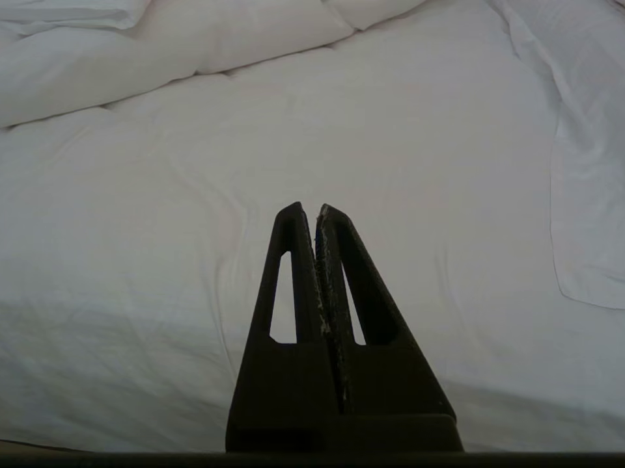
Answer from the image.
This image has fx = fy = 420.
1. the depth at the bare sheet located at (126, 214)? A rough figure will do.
About 397 millimeters from the camera.
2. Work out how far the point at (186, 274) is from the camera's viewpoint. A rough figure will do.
355 millimeters from the camera.
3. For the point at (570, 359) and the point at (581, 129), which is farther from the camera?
the point at (581, 129)
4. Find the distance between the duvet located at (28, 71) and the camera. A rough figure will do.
473 millimeters from the camera.
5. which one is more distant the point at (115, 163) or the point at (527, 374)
The point at (115, 163), I'd say.
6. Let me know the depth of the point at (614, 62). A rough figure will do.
The depth is 514 millimeters.
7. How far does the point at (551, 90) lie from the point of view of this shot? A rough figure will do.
Roughly 597 millimeters from the viewpoint.
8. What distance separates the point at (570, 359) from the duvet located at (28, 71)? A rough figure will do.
roughly 613 millimeters
